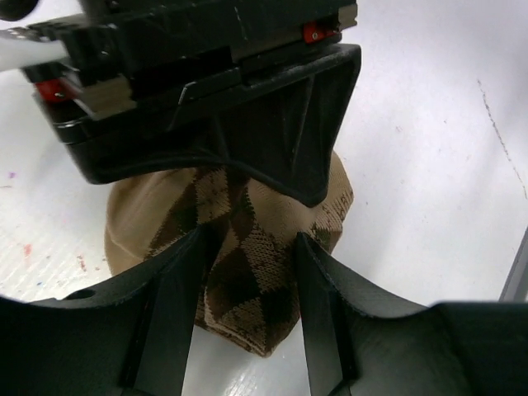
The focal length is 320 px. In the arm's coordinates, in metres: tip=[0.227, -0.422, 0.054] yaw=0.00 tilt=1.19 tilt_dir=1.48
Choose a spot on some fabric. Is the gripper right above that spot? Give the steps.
Fabric: pixel (248, 301)
Going straight down, the gripper lands at: (249, 238)
Error right in the picture ~ 0.000 m
Error up in the picture ~ -0.028 m
Picture right, in the arm's axes = (cos(yaw), sin(yaw)) = (cos(0.00), sin(0.00)) = (1.000, 0.000)
Picture up, in the arm's axes = (-sin(yaw), cos(yaw)) = (0.000, 1.000)
Move = error right * picture right + error up * picture up = 0.000 * (1.000, 0.000) + (-0.028) * (0.000, 1.000) = (0.000, -0.028) m
New position = tip + move = (0.227, -0.422) + (0.000, -0.028) = (0.227, -0.450) m
Distance to move = sqrt(0.000**2 + (-0.028)**2) = 0.028 m
Lined up (within 0.02 m)? 0.028 >= 0.02, so no
